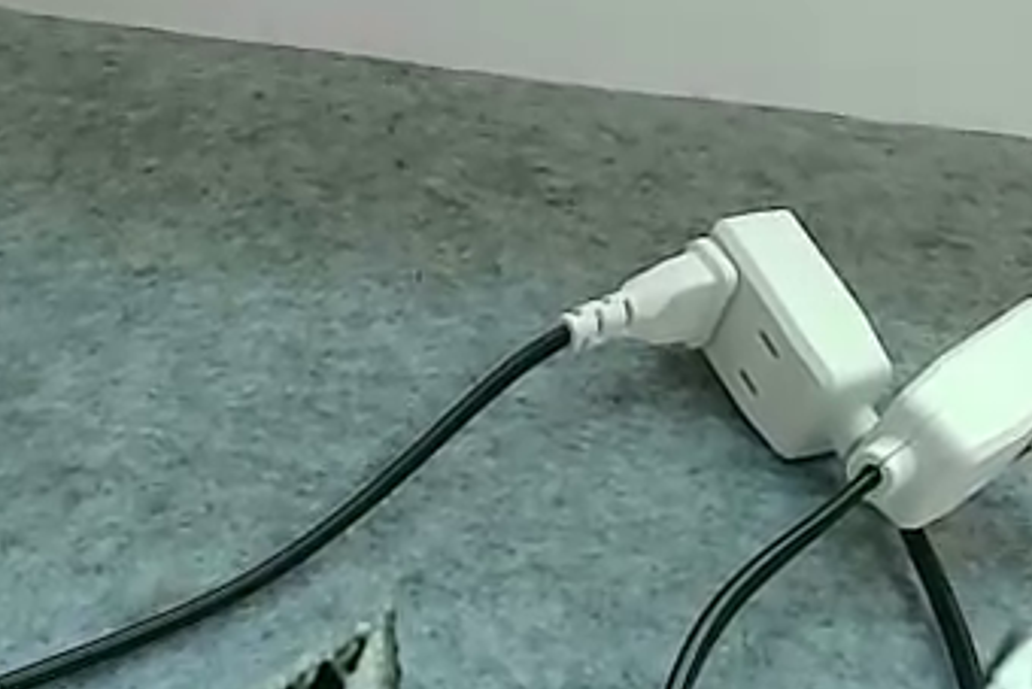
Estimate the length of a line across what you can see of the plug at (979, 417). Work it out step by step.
Physical span ~ 2.2 cm
Opposite edges: (931, 364), (1015, 456)
Span in the image = sqrt((1015 - 931)**2 + (456 - 364)**2) = 125 px
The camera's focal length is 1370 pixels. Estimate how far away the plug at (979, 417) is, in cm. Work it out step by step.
Distance = focal length * physical span / span in the image = 1370 * 2.2 / 125 = 24.1 cm
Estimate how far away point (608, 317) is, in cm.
27.6
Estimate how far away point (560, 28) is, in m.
0.390
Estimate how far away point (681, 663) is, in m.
0.216
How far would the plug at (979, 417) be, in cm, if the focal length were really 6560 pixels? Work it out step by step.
Distance = focal length * physical span / span in the image = 6560 * 2.2 / 125 = 115.5 cm
